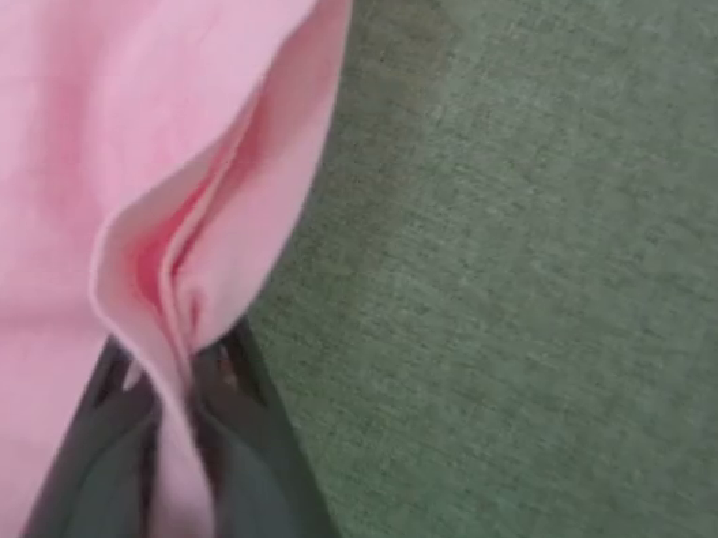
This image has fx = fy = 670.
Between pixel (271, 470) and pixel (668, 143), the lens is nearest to pixel (271, 470).
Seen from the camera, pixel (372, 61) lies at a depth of 13.5 cm.
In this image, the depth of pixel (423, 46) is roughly 13.8 cm.
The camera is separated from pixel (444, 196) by 13.3 cm.
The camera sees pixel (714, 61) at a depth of 15.1 cm.
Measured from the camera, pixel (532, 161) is 13.8 cm away.
